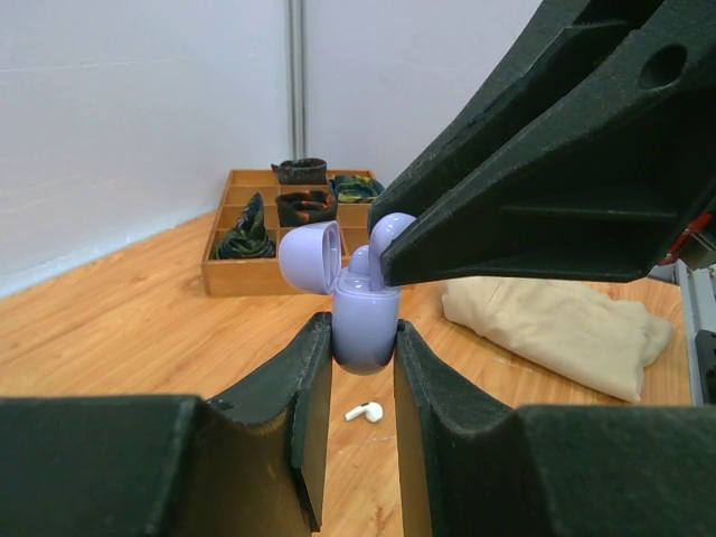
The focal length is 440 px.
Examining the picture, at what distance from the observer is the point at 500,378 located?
0.434 m

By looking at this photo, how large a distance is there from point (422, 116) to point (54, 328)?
0.638m

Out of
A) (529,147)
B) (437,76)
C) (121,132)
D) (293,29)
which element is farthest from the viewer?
(293,29)

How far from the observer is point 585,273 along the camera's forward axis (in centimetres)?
12.8

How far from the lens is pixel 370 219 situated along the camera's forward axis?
134mm

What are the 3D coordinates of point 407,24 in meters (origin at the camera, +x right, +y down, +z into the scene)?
(0.072, -0.415, 0.725)

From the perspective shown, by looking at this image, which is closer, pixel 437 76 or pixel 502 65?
pixel 502 65

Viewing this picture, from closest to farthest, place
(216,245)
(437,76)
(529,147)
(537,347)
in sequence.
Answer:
1. (529,147)
2. (537,347)
3. (216,245)
4. (437,76)

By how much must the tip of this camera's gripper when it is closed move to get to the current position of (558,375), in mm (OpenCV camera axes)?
(197, 86, 291)

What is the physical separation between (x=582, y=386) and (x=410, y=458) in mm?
407

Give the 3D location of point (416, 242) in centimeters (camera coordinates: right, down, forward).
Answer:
(1.4, -0.8, 11.7)

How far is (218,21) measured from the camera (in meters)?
0.682

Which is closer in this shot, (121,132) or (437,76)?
(121,132)

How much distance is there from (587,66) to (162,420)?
130 mm

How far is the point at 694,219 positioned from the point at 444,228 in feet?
0.216

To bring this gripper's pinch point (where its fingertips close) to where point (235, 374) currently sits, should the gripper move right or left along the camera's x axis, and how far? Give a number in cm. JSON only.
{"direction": "left", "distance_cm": 12.4}

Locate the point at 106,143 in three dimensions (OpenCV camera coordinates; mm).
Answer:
(-353, -176, 592)

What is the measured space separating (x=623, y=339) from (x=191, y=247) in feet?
1.848

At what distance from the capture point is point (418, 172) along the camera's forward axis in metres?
0.127

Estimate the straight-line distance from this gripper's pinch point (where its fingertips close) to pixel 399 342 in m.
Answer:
0.032

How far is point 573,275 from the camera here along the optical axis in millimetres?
129

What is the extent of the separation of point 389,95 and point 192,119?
34.5 centimetres

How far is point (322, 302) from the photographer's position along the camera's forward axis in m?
0.535

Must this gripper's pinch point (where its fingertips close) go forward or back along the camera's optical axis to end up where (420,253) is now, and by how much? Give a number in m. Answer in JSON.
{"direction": "back", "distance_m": 0.030}

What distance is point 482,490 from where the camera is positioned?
0.046m

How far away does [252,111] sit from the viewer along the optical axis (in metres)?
0.808

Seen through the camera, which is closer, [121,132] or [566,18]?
[566,18]
